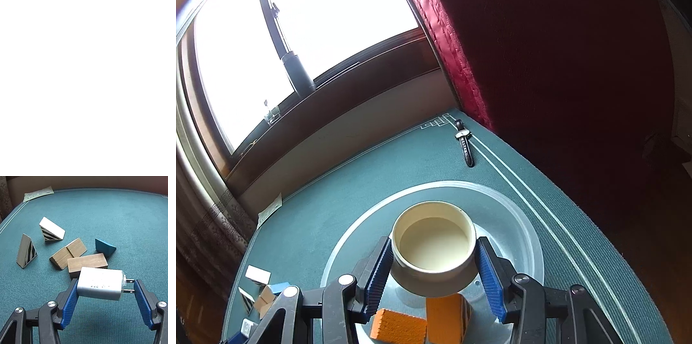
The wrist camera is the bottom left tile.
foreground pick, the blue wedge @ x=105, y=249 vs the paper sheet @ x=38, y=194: The blue wedge
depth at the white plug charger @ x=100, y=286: 105 millimetres
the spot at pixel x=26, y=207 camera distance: 379 millimetres
